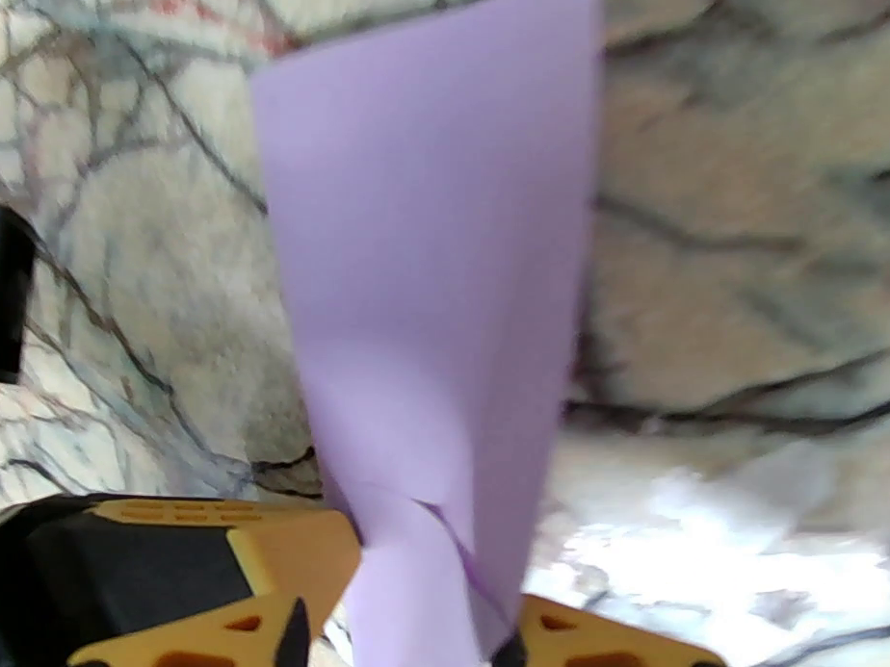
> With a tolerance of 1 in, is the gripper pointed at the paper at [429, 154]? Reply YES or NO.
NO
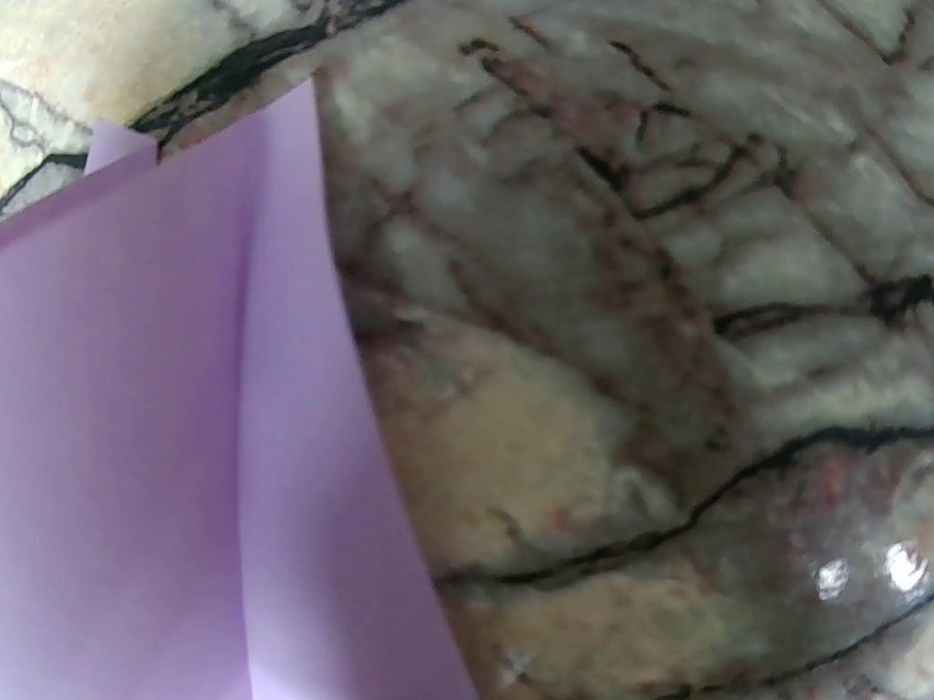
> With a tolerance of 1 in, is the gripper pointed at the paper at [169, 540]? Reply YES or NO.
NO
